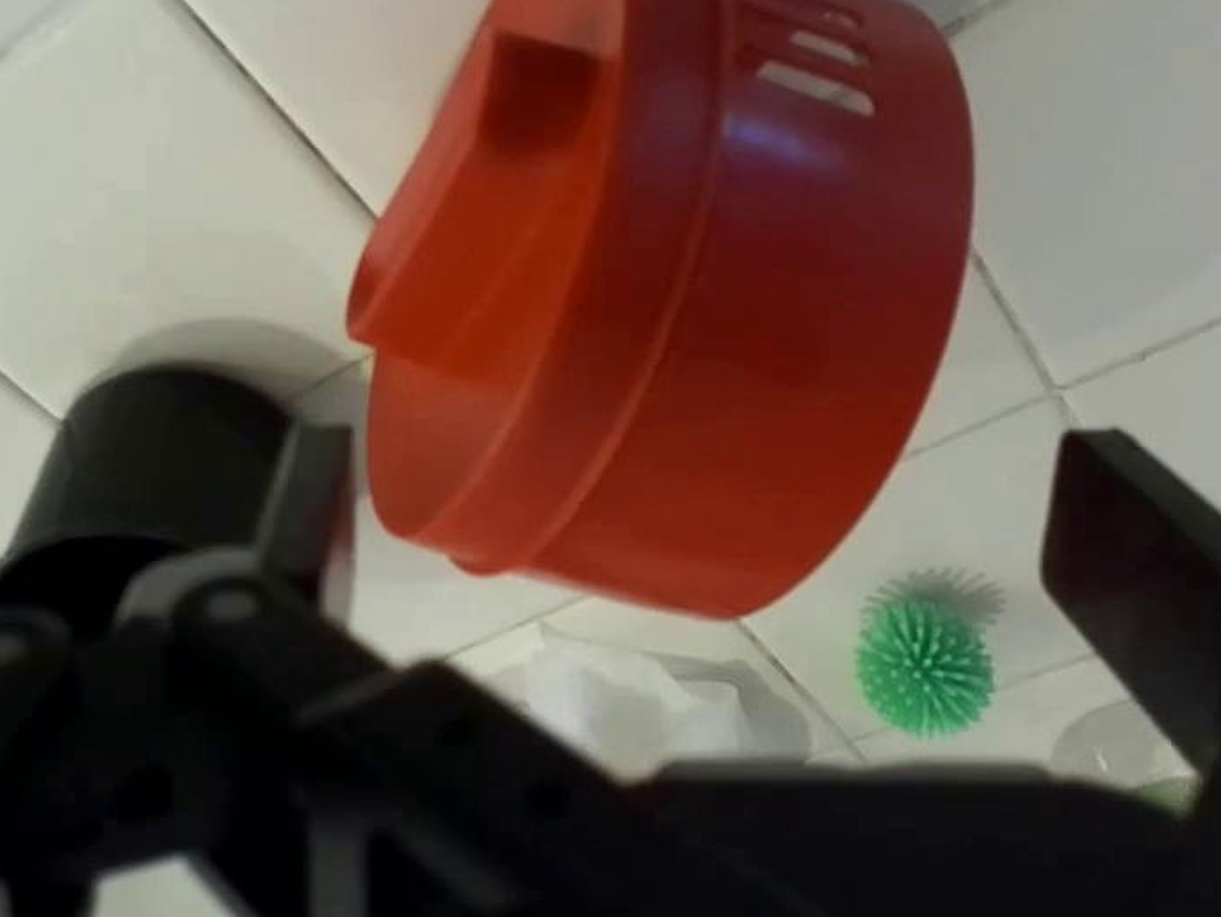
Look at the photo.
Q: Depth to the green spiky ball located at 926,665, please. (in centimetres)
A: 37.4 centimetres
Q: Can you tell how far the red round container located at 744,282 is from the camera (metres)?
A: 0.183 metres
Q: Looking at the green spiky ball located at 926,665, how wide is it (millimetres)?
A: 37 millimetres
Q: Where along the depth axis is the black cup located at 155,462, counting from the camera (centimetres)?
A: 31.6 centimetres
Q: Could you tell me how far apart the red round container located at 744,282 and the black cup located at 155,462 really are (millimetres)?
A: 180 millimetres
